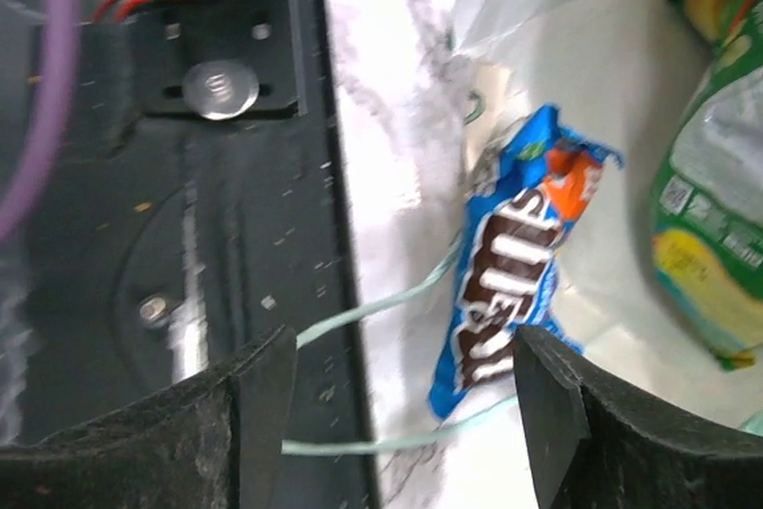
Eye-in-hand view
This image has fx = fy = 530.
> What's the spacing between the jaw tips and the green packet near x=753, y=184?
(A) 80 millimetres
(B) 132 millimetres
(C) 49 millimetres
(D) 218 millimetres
(B) 132 millimetres
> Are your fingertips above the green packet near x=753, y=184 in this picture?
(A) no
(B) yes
(A) no
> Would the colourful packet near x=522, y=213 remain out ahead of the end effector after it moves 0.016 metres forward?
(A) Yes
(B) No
(A) Yes
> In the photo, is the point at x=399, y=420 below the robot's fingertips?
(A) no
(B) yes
(B) yes
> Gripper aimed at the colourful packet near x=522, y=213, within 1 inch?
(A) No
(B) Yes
(A) No
